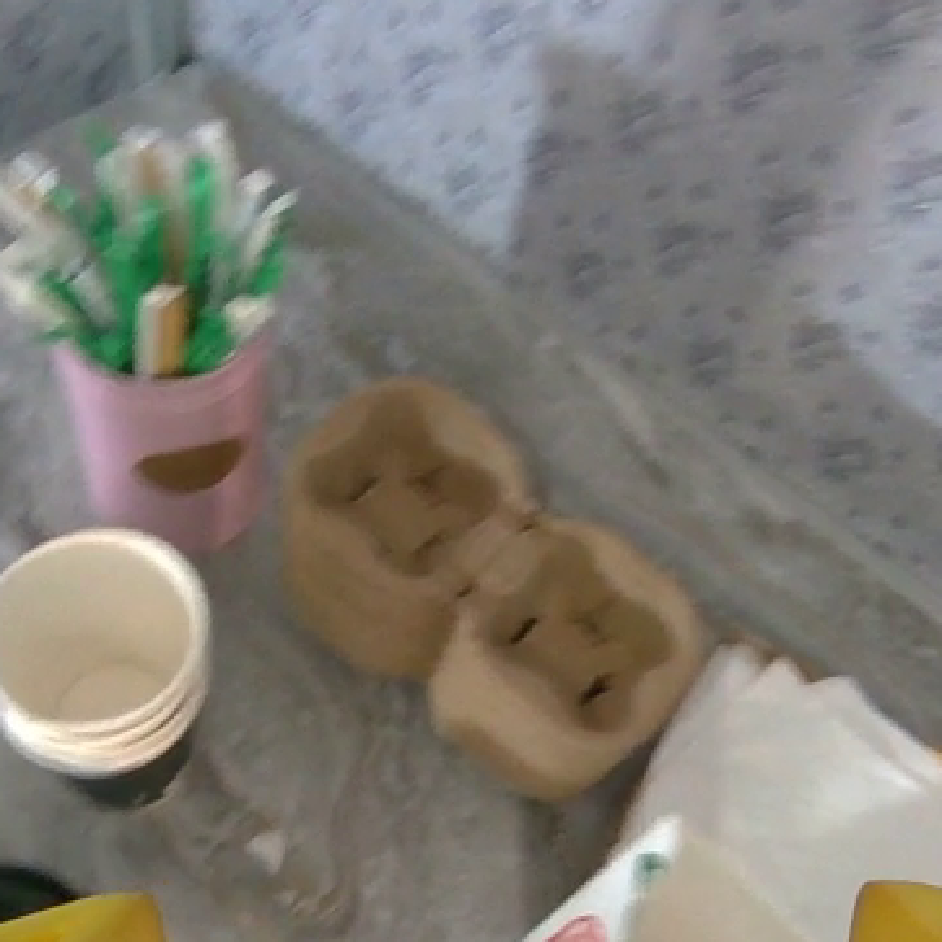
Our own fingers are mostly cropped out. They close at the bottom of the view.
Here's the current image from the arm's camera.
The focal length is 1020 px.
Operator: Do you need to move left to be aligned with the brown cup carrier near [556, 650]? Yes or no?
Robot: no
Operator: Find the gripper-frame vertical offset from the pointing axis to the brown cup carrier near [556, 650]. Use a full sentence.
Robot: The gripper's vertical error to the brown cup carrier near [556, 650], expressed in its own frame, is 0.192 m down.
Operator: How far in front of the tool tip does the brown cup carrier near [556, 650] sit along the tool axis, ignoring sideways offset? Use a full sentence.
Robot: For the fingertips to be even with the brown cup carrier near [556, 650], the arm must advance 0.376 m.
